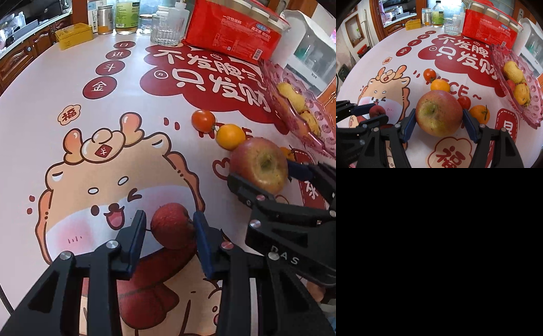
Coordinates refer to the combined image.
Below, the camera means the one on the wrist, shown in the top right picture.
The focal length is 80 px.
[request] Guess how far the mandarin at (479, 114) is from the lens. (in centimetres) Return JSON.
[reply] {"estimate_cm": 10}
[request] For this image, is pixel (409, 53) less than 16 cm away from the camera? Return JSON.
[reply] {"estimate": false}
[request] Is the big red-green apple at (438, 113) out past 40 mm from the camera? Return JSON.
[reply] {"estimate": true}
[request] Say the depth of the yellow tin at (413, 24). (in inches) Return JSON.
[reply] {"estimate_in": 14}
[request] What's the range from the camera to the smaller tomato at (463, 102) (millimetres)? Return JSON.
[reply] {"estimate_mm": 126}
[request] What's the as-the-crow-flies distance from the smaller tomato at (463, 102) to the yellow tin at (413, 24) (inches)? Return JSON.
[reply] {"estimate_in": 21}
